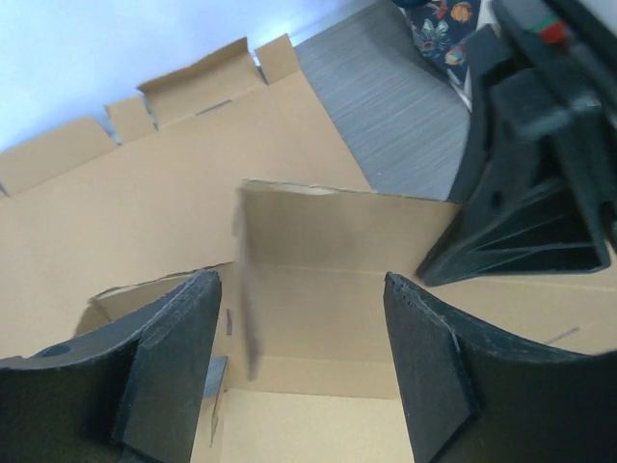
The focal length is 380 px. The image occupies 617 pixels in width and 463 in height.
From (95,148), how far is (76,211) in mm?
99

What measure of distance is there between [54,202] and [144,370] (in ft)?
1.893

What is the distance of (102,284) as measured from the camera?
499mm

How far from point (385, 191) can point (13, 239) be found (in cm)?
52.5

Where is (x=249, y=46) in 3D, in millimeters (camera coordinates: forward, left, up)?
(600, 96, 298)

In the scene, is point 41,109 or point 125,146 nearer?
point 41,109

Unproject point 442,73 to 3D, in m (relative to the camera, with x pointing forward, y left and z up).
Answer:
(0.561, -0.199, 0.238)

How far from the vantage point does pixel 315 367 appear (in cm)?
32.4

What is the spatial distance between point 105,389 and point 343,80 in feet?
1.933

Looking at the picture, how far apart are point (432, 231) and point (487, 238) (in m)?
0.023

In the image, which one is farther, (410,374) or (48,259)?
(48,259)

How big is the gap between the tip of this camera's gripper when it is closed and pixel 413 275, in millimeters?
76

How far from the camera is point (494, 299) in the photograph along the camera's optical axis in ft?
0.716

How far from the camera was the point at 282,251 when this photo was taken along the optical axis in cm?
17.9

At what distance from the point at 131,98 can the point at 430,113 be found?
436 millimetres

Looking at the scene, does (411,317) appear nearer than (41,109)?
Yes

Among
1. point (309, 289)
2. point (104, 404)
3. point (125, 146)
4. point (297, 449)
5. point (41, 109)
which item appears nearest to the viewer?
point (104, 404)

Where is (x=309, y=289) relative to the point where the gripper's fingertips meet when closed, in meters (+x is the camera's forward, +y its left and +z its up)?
(0.060, -0.004, -0.013)

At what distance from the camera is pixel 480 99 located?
123 mm

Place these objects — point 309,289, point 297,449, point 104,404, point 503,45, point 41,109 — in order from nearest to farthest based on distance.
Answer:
point 104,404 < point 503,45 < point 309,289 < point 297,449 < point 41,109

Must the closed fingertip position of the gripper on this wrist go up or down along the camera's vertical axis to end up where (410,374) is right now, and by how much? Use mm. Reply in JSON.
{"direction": "down", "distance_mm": 24}

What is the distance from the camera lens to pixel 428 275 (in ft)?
0.615

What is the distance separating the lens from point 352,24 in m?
0.621

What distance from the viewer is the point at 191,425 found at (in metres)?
0.113

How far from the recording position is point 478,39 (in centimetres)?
11.8

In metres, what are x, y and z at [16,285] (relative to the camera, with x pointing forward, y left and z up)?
(0.505, 0.395, -0.071)

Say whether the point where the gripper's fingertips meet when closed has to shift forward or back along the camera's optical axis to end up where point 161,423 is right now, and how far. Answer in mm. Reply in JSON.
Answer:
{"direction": "back", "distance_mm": 60}
